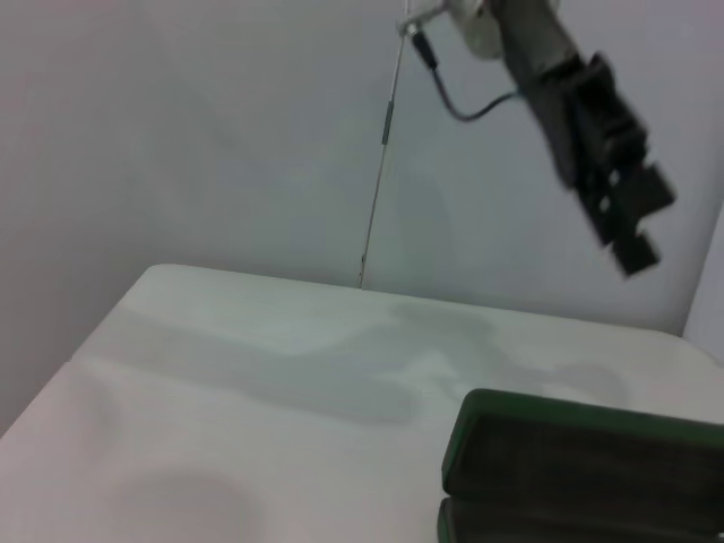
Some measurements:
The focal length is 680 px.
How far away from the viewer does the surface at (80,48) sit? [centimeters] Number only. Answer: 63.2
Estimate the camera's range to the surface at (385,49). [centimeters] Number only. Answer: 65.0
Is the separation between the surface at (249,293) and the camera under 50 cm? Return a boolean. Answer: false
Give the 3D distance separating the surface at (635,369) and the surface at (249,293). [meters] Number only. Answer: 0.367
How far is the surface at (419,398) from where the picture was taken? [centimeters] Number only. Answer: 50.4
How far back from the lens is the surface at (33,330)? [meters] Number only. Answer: 0.726
